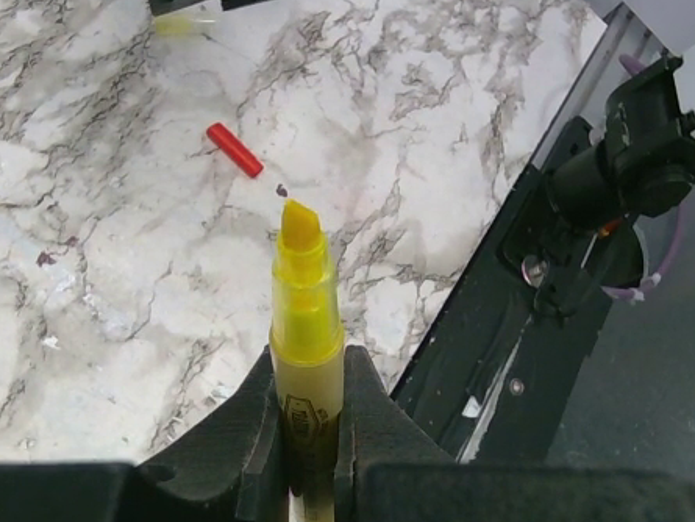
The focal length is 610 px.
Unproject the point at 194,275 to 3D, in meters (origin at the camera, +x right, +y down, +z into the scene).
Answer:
(-0.091, 0.009, 0.365)

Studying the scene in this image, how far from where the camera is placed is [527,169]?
0.535 metres

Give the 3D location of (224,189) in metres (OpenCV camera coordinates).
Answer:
(-0.079, -0.045, 0.394)

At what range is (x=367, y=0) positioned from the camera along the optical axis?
515 mm

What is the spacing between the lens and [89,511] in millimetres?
32

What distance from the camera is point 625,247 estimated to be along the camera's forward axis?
1.836 ft

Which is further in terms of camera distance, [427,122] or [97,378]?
[427,122]

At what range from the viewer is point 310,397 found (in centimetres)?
9.6

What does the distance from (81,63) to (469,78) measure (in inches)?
12.49

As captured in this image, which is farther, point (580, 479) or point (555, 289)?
point (555, 289)

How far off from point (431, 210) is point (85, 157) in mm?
245

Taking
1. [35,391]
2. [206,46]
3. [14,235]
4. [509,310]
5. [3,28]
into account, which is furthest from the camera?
[509,310]

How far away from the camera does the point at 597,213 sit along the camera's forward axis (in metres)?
0.494

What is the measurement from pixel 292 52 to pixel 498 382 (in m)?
0.285

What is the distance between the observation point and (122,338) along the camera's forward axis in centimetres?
33.4

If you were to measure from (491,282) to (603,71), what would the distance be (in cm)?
31.8

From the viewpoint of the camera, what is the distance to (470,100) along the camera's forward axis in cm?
53.2

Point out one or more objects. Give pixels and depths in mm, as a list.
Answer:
- yellow pen [300, 311]: 81 mm
